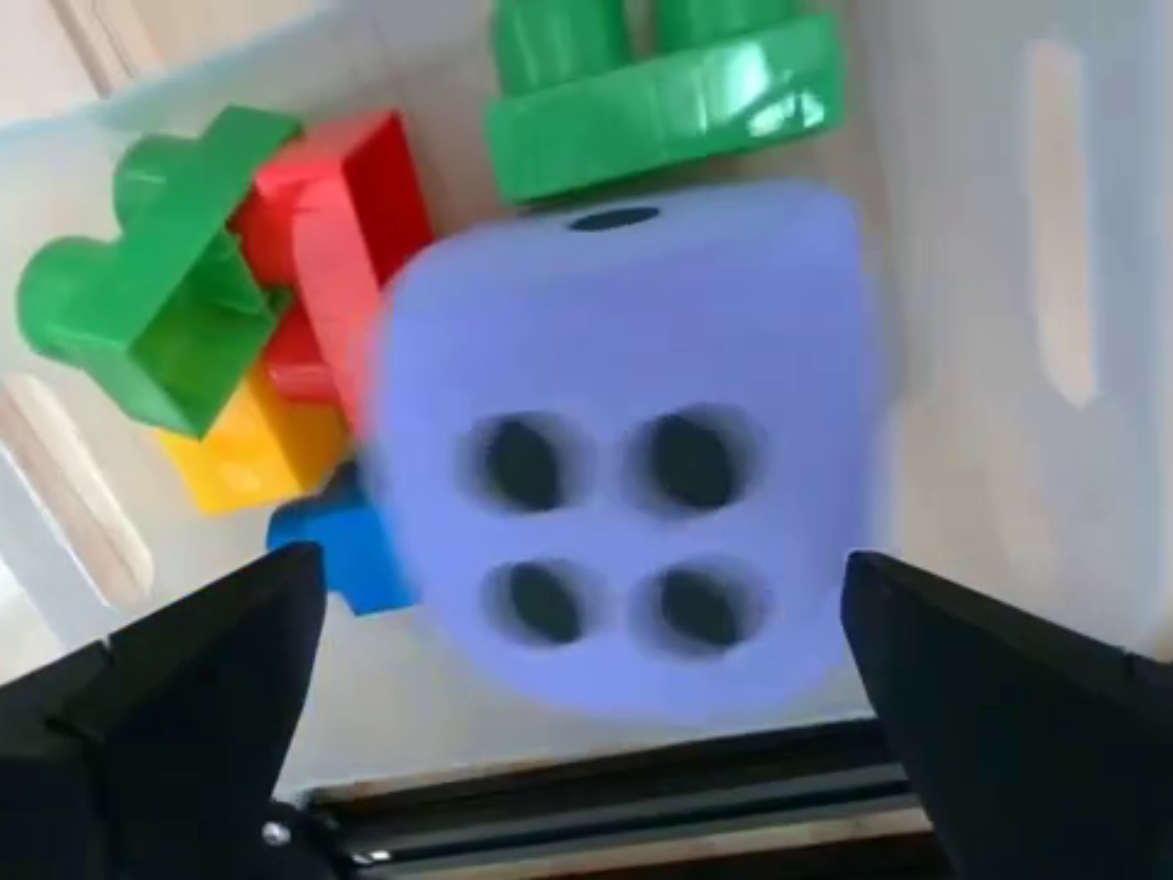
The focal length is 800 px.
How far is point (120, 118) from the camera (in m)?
0.19
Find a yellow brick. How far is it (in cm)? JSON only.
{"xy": [270, 453], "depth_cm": 16.8}
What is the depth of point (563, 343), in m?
0.12
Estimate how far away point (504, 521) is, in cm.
12.6
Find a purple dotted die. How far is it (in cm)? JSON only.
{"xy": [626, 382], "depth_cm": 11.5}
